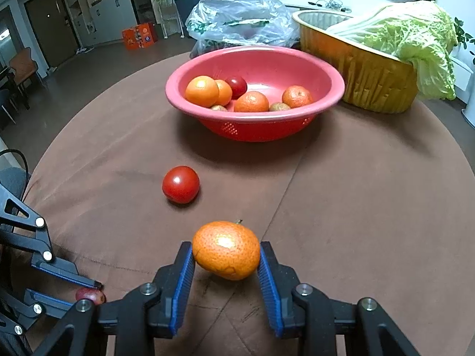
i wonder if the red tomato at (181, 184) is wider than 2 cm yes
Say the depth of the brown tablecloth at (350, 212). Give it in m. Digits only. 0.166
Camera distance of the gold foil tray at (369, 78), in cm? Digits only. 20.9
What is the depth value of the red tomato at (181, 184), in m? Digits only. 0.174
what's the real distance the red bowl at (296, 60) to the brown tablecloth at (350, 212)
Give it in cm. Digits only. 21.1
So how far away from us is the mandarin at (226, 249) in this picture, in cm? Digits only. 10.5
